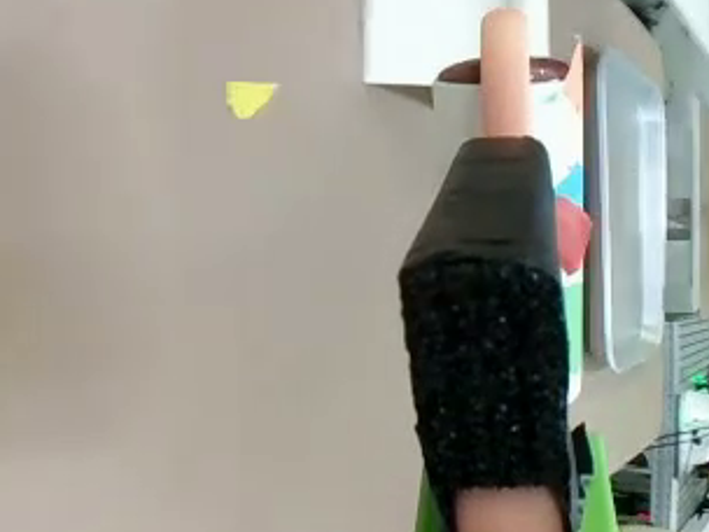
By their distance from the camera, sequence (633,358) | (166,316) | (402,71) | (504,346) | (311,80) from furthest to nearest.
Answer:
(633,358) → (402,71) → (311,80) → (166,316) → (504,346)

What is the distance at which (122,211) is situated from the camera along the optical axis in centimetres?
33.6

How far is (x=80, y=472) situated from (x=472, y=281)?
0.266 meters

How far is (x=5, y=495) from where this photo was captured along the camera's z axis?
28.5 centimetres

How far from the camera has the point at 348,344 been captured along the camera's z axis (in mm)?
478

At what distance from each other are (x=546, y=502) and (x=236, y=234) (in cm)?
31.1

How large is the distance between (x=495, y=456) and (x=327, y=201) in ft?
1.201

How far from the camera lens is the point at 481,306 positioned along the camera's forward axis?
0.309ft

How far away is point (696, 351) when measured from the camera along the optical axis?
240.9 cm

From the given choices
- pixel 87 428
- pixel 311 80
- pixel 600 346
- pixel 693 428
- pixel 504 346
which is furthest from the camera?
pixel 693 428

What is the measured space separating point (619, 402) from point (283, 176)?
707mm

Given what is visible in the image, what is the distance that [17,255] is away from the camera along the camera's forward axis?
0.292 m

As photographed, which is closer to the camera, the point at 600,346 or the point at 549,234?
the point at 549,234

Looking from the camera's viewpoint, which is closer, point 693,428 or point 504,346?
point 504,346

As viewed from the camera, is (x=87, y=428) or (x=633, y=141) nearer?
(x=87, y=428)

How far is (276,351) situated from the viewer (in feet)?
1.385

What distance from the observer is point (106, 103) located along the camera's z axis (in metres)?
0.328

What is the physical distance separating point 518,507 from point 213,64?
0.317 metres

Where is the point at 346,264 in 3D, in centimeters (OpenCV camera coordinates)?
(-0.5, -0.1, 47.8)

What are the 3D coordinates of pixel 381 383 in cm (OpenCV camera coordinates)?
(1.6, 7.2, 51.1)

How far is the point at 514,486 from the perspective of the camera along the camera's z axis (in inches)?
3.96

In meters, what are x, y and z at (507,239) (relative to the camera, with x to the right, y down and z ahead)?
(0.018, -0.003, 0.099)

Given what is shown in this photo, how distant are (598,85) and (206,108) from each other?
60.3 cm
